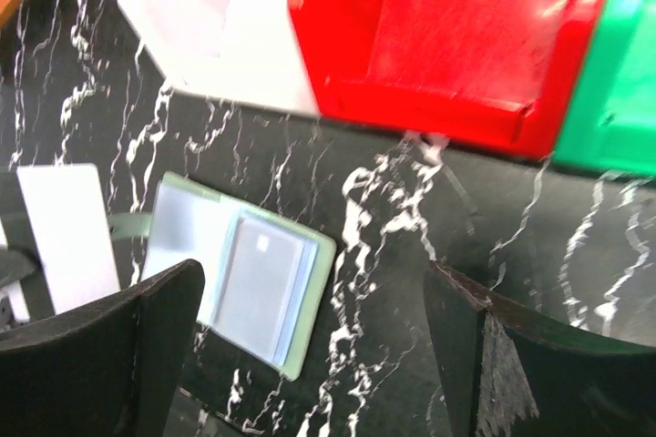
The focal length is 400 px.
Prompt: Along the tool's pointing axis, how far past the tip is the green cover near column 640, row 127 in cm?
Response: 3.6 cm

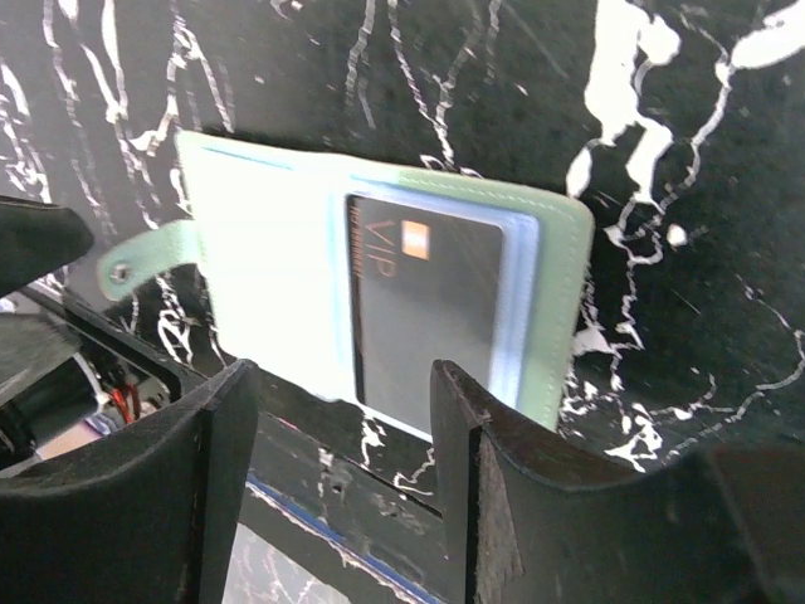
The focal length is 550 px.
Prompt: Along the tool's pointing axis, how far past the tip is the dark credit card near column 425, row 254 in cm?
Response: 3.4 cm

